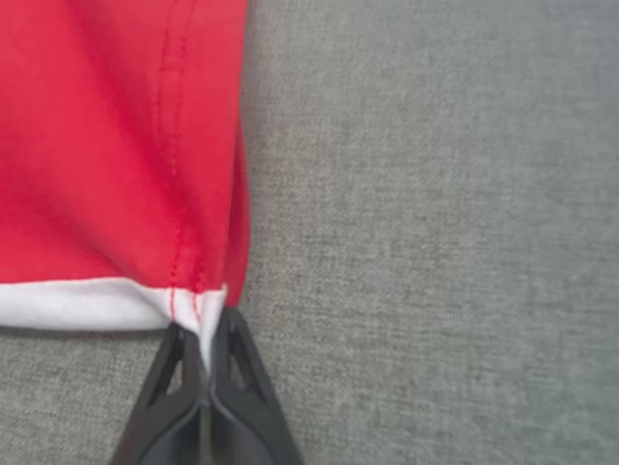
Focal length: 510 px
Operator: Range to pixel [144, 77]? Answer in centimetres. Answer in a sentence.
Robot: The range from the camera to pixel [144, 77] is 13.0 cm.
Operator: Which of pixel [57, 340] and pixel [514, 126] is at the greater distance from the camera? Answer in a sentence.
Robot: Measured from the camera, the farther of pixel [57, 340] and pixel [514, 126] is pixel [514, 126].
Operator: Looking at this photo, would you say pixel [263, 320] is nearer to the camera than pixel [376, 82]? (yes/no)
Robot: Yes
